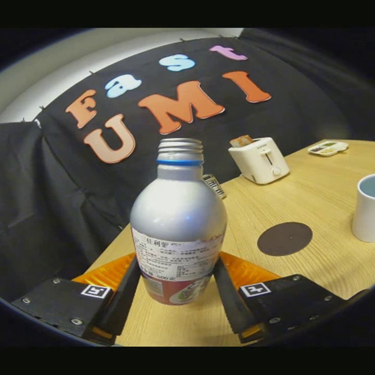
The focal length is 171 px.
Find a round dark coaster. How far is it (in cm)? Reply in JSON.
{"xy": [285, 238], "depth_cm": 25.1}
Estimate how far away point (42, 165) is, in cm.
95.4
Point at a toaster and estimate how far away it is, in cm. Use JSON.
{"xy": [261, 159], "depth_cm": 46.5}
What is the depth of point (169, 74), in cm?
73.6
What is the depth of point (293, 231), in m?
0.252
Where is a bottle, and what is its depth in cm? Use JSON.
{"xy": [178, 229], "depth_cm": 9.2}
